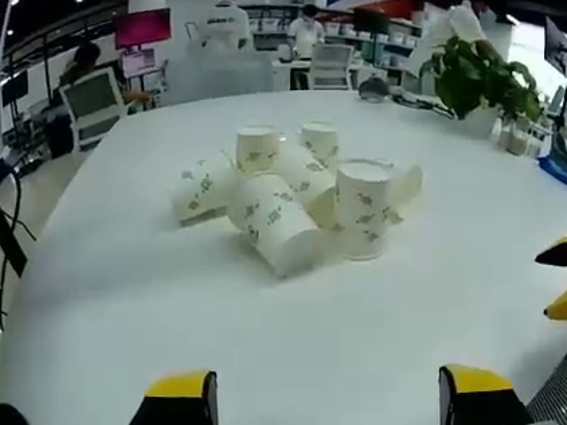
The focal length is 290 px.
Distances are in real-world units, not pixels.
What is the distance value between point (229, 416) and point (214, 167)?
257 millimetres

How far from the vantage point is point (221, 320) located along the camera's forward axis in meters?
0.221

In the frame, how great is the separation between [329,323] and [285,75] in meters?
2.930

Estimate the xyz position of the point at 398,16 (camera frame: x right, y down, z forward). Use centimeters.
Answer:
(218.1, -420.6, 458.0)

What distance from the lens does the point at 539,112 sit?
545 mm

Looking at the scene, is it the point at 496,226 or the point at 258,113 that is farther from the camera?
the point at 258,113

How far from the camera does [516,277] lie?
23.5cm

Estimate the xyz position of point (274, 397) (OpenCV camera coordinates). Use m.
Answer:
(-0.010, 0.124, 0.164)

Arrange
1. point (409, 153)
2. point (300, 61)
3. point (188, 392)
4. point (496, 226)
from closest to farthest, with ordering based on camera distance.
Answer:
point (188, 392), point (496, 226), point (409, 153), point (300, 61)

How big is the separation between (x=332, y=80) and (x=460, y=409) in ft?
10.580

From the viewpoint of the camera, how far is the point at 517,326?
183mm

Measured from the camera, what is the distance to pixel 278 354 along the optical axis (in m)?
0.194

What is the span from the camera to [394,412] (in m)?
0.146

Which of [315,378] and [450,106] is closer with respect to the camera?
[315,378]

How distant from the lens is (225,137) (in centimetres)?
60.1

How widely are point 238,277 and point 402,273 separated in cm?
16.0

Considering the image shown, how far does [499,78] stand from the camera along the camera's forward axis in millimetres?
548
